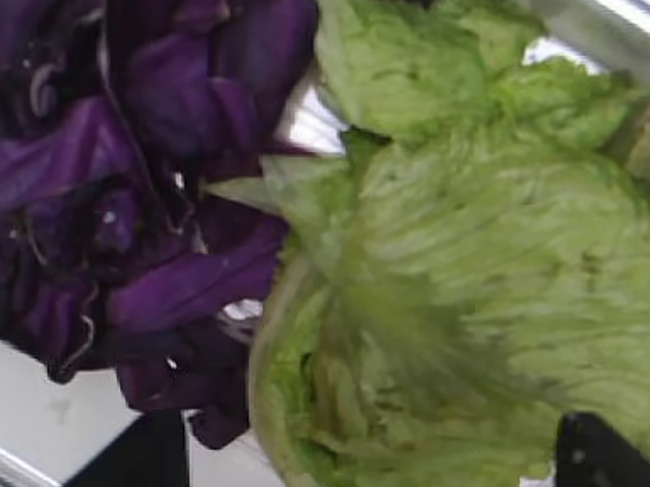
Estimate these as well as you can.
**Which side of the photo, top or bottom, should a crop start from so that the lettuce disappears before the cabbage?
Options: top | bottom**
bottom

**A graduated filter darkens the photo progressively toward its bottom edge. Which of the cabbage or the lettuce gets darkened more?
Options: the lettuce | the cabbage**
the lettuce

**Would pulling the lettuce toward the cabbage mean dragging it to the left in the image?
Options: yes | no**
yes

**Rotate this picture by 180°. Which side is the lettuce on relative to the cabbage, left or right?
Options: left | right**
left

